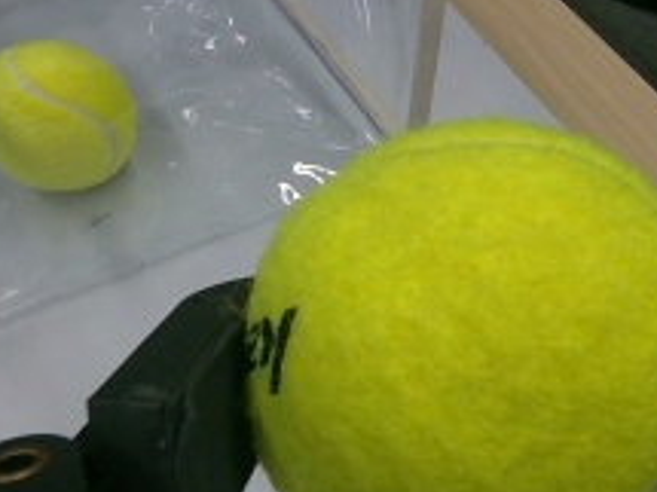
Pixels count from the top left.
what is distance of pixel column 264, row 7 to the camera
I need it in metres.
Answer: 0.425 m
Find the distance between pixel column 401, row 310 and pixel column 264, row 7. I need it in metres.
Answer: 0.387 m
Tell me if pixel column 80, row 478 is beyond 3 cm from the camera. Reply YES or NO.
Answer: YES
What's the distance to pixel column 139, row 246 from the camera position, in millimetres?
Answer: 327 mm
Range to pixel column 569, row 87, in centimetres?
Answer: 42.3 cm
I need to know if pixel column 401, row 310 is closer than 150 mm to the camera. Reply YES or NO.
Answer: YES
